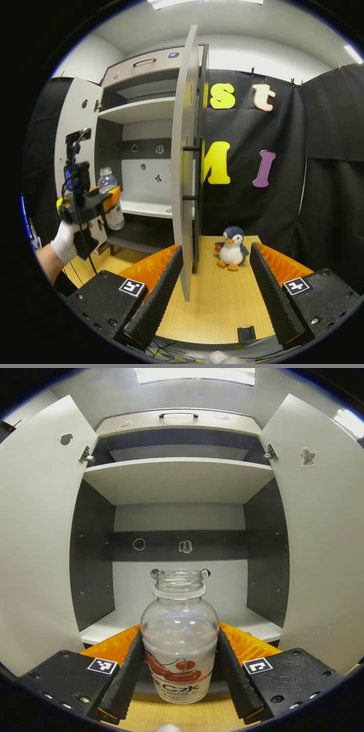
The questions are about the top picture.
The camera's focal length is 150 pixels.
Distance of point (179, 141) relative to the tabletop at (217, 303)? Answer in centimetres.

59.1

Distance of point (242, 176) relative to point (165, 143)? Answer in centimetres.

59.8

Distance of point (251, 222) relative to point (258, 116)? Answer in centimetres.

94.1

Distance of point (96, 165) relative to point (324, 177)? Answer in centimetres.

135.9

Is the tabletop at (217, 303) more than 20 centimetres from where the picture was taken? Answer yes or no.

Yes.

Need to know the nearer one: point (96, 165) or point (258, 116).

point (96, 165)

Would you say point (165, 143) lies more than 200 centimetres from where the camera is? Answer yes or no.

No.

